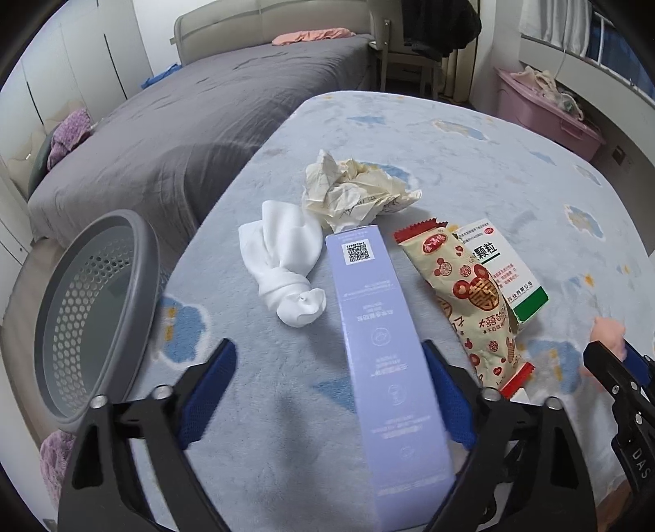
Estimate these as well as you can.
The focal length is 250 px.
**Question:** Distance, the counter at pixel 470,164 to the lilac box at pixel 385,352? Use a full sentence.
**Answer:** The estimated distance from the lilac box at pixel 385,352 to the counter at pixel 470,164 is 10 inches.

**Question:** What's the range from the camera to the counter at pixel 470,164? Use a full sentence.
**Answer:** Looking through the camera, the counter at pixel 470,164 is about 10 inches away.

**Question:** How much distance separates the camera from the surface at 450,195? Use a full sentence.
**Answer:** Seen from the camera, the surface at 450,195 lies at a depth of 9 inches.

